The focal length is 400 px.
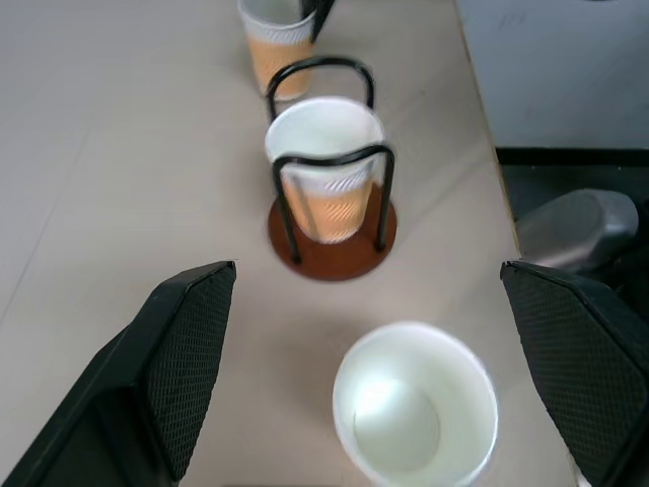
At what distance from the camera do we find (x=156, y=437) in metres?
0.063

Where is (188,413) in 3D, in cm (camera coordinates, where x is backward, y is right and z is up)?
(-7.2, -2.5, -3.1)

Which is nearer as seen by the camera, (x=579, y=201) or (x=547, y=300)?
(x=547, y=300)

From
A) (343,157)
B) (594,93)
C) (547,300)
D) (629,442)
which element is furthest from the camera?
(594,93)

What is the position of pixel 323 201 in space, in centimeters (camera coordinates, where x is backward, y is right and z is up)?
(-24.9, 0.0, 2.7)

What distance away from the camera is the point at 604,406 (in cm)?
6.6

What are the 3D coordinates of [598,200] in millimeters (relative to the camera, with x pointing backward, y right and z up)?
(-423, 293, 47)

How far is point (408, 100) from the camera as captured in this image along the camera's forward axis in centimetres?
39.7

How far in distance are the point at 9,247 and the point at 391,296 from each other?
32.5cm

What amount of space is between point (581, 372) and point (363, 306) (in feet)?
0.742

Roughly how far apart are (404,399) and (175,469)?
0.214m

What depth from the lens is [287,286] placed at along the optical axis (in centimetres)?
30.7

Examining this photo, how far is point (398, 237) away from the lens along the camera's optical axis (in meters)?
0.321

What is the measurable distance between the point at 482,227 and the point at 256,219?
185 mm

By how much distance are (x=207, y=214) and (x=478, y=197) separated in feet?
0.754

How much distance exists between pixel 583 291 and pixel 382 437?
20.8 cm

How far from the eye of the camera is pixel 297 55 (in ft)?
1.164

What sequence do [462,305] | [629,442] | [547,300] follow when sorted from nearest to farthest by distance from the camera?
1. [629,442]
2. [547,300]
3. [462,305]

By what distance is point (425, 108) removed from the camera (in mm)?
391

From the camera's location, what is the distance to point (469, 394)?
20.2 cm

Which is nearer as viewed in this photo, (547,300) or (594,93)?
(547,300)

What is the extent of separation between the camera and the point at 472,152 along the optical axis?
1.177 feet

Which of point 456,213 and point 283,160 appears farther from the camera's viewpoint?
point 456,213
